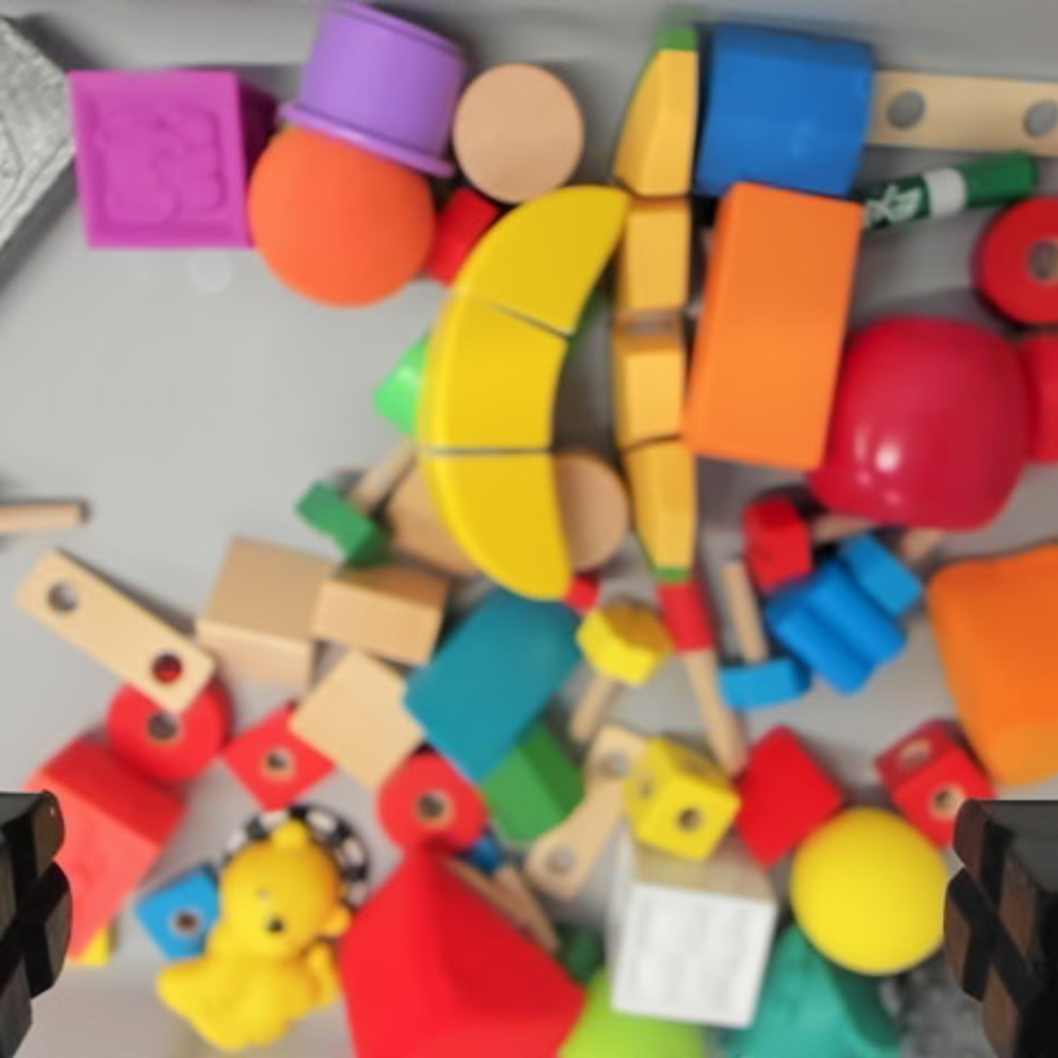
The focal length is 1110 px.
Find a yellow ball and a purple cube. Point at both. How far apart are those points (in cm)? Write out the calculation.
Yellow ball: pixel (867, 876), depth ≈ 43.4 cm
Purple cube: pixel (173, 142), depth ≈ 37.2 cm
Offset in the image plane ≈ 36.0 cm
Depth offset = 43.4 − 37.2 = 6.2 cm
Distance = √(offset in the image plane² + depth offset²) = √(36.0² + 6.2²) = 36.5 cm
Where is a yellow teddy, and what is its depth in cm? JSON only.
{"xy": [265, 970], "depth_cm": 46.3}
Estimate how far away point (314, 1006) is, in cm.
47.7
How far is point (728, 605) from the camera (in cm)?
45.9
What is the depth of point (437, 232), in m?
0.39
